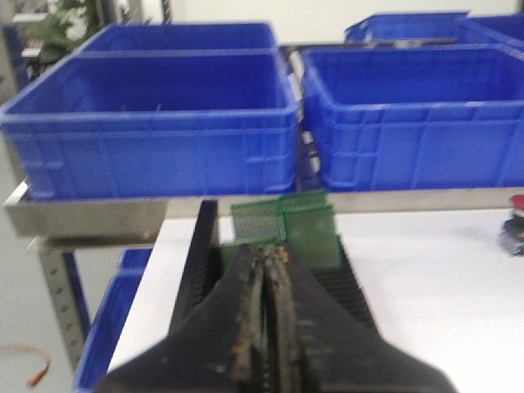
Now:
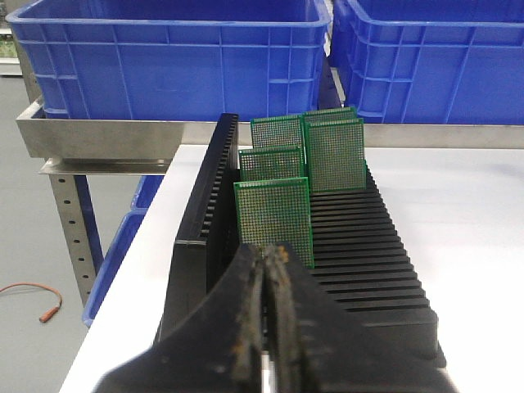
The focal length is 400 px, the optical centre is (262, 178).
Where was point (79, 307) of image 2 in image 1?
[67, 372]
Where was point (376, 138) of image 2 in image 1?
[349, 205]
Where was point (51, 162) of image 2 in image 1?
[37, 240]
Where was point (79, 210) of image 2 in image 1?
[66, 279]
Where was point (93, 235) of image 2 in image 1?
[80, 302]
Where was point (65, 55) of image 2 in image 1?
[52, 145]
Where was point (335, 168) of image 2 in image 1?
[309, 251]
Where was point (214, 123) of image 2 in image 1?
[197, 200]
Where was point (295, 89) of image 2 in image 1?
[270, 167]
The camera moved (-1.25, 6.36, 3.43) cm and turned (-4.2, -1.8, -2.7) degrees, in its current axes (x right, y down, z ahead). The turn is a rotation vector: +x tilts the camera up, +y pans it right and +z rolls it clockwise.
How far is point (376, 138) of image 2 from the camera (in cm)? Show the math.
In image 1: (349, 205)
Lens distortion: small
With the camera's turn undone = (349, 205) rotated by (4.2, 1.8, 2.7) degrees = (361, 180)
Parallax in y = 180 - 138 = 42 px
Pixels from centre = 180 - 178 = 2 px
Depth = (focal length * move down - pixels from centre * move ahead) / parallax = (400 * 6.36 - 2 * 3.43) / 42 = (2544 - 6.86) / 42 = 2537.14 / 42 = 60.4 cm
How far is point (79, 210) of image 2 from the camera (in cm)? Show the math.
In image 1: (66, 279)
Lens distortion: small
With the camera's turn undone = (66, 279) rotated by (4.2, 1.8, 2.7) degrees = (80, 238)
Parallax in y = 238 - 210 = 28 px
Pixels from centre = 238 - 178 = 60 px
Depth = (focal length * move down - pixels from centre * move ahead) / parallax = (400 * 6.36 - 60 * 3.43) / 28 = (2544 - 205.8) / 28 = 2338.2 / 28 = 83.5 cm
